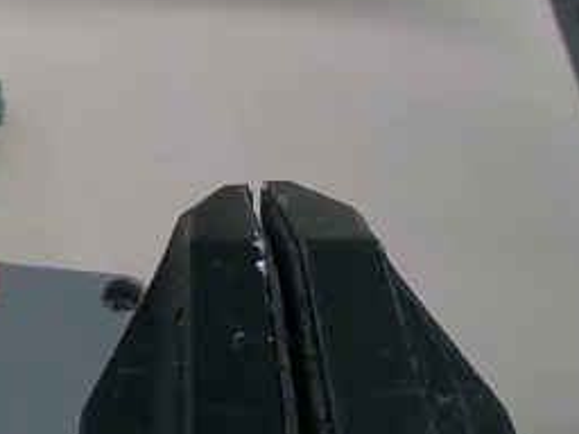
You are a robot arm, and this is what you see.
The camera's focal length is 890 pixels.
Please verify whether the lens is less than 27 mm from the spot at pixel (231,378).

nope

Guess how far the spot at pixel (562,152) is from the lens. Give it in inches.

11.0 in

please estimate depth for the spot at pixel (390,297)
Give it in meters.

0.072 m

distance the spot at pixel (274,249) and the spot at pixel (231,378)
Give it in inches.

0.7 in

